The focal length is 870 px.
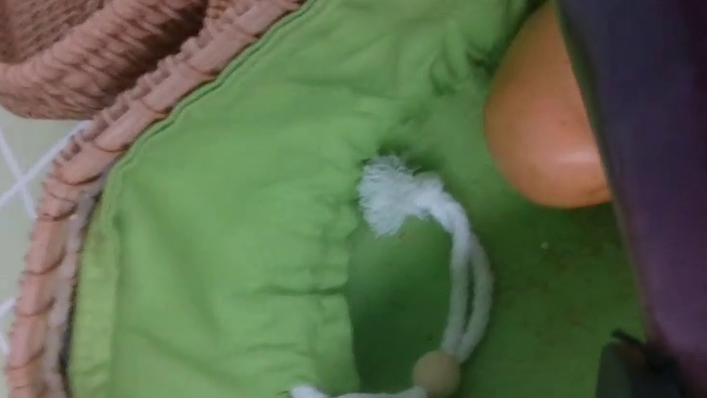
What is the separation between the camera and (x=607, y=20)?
9.0 centimetres

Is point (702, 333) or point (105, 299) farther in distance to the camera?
point (105, 299)

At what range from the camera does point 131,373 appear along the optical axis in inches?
8.49

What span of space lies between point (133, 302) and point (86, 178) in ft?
0.108

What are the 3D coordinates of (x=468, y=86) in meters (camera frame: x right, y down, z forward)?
(0.034, -0.033, 0.253)

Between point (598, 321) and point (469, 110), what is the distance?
0.239 feet

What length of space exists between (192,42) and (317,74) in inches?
1.24

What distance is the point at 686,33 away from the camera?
0.085 m

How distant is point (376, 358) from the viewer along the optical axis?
27.1 cm

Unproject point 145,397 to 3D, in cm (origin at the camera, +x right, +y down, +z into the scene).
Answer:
(-5.0, 4.8, 21.5)

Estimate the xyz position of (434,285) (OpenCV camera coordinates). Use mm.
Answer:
(25, 27, 268)

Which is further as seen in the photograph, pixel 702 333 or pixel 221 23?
pixel 221 23

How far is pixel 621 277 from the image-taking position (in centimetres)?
24.2

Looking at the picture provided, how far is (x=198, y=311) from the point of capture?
23.3 cm

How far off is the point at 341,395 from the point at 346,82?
9.0cm

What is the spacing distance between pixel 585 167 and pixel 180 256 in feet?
0.356

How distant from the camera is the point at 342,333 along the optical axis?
10.14 inches

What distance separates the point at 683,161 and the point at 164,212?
158mm

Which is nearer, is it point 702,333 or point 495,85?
point 702,333

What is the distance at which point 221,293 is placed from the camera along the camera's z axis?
24.0cm

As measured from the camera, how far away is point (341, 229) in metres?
0.267
